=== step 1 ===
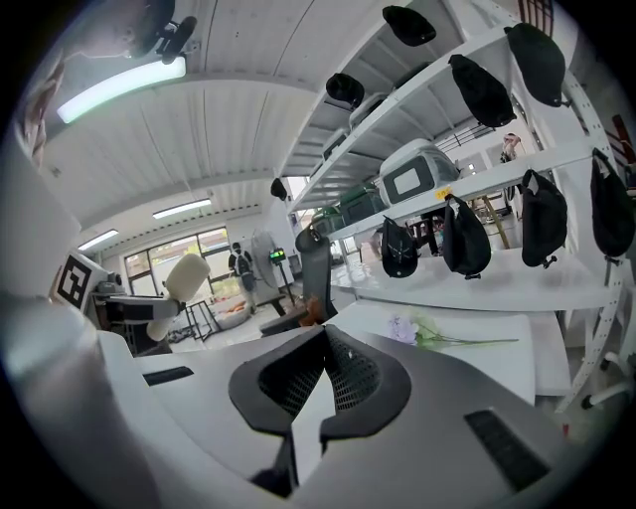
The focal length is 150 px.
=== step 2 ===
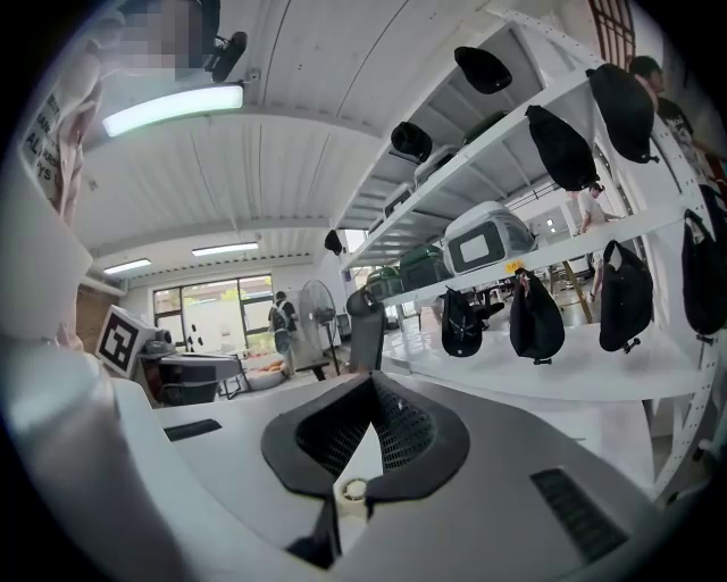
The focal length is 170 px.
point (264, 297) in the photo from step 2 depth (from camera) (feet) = 13.2
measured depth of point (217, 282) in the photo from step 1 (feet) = 12.1
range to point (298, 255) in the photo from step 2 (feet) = 14.7
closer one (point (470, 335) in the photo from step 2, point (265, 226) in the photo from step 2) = point (470, 335) in the photo from step 2
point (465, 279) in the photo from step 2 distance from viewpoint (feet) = 1.9
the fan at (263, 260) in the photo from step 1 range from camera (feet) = 5.7
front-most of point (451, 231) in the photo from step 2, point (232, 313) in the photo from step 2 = point (451, 231) in the photo from step 2
